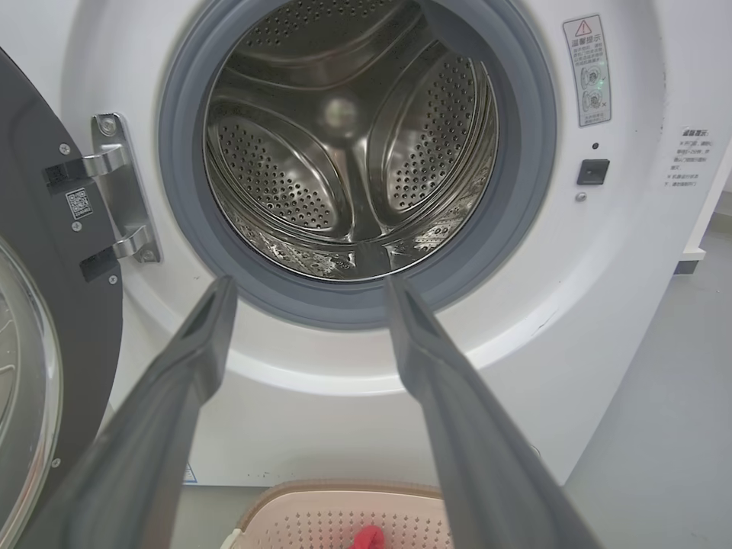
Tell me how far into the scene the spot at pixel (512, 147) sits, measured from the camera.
347 millimeters
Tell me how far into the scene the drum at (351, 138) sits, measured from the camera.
683 millimeters
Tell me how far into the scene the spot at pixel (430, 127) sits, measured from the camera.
702 millimeters
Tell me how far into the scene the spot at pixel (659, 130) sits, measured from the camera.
311 millimeters
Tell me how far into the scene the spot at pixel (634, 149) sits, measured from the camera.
330 millimeters
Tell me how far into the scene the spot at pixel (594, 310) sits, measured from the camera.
399 millimeters
